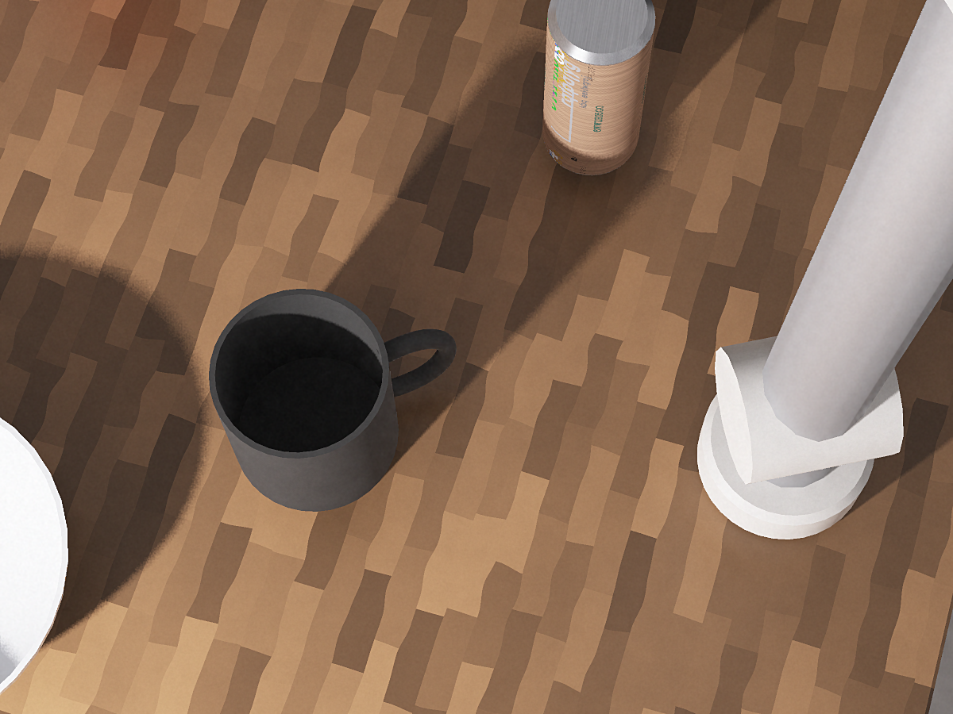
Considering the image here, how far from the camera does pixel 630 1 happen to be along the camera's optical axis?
973 millimetres

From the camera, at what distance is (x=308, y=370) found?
1.048 metres

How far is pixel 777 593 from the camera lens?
1.008 m

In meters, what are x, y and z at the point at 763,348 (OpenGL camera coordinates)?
(0.134, 0.004, -0.926)

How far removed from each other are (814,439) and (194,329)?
0.344 metres

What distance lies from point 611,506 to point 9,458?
30.8cm

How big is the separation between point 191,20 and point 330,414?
0.252 m

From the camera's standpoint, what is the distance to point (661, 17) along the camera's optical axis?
3.682 feet

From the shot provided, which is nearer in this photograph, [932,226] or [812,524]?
[932,226]

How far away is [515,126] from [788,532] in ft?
0.899

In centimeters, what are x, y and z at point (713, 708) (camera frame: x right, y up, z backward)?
(11.8, -17.5, -98.8)

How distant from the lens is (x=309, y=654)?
1000mm

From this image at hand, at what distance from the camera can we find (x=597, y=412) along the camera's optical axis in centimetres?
104.2

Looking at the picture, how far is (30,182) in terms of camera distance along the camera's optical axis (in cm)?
109.2

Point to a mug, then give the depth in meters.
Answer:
(314, 395), 1.043 meters

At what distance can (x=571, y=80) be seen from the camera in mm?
990

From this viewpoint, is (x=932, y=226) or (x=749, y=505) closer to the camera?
(x=932, y=226)

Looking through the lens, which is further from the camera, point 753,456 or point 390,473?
point 390,473
